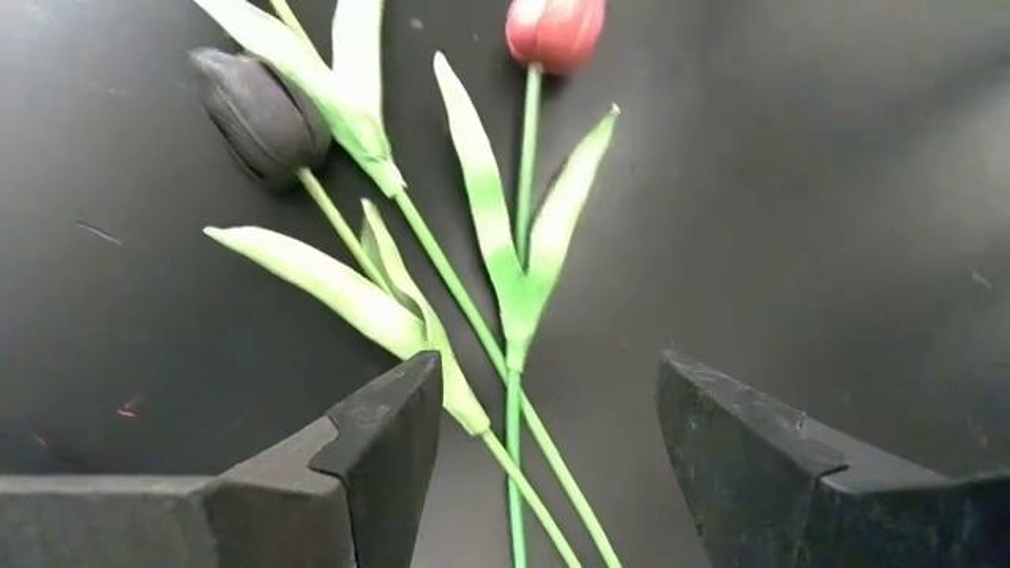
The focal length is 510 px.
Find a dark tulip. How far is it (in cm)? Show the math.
Location: (259, 109)
Edge pixels: (211, 48), (300, 166)
Size in the image = sqrt((300 - 211)^2 + (166 - 48)^2) = 148 px
Actual size ≈ 4.6 cm
Distance from the camera = focal length * actual size / size in the image = 510 * 4.6 / 148 = 15.9 cm
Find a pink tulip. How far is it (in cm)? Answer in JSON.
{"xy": [556, 29], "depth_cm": 18.9}
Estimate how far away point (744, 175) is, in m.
0.228
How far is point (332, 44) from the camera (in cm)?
20.3
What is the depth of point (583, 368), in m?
0.208
